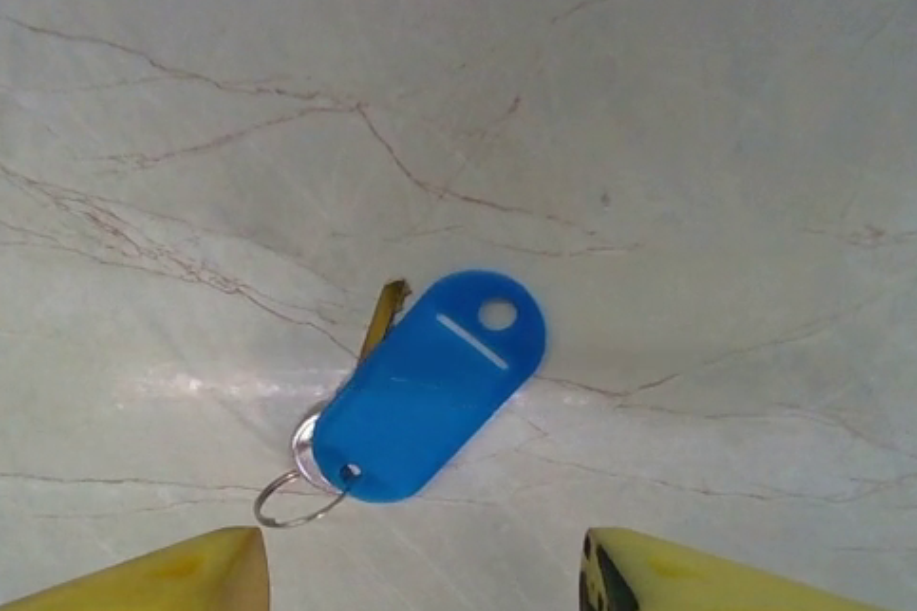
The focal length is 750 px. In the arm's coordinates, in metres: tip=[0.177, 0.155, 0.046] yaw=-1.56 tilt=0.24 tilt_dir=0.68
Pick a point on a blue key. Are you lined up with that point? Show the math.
Blue key: pixel (424, 386)
Going straight down, the gripper lands at: (451, 438)
Error right in the image ~ -0.004 m
Error up in the image ~ 0.010 m
Image right, in the arm's axes = (cos(yaw), sin(yaw)) = (cos(-1.56), sin(-1.56)) = (0.011, -1.000)
Image up, in the arm's axes = (-sin(yaw), cos(yaw)) = (1.000, 0.011)
Move = error right * image right + error up * image up = -0.004 * (0.011, -1.000) + 0.010 * (1.000, 0.011) = (0.010, 0.004) m
New position = tip + move = (0.177, 0.155) + (0.010, 0.004) = (0.187, 0.159) m
Length of the move = sqrt(0.010**2 + 0.004**2) = 0.011 m
Lined up (within 0.02 m)? 0.011 < 0.02, so yes
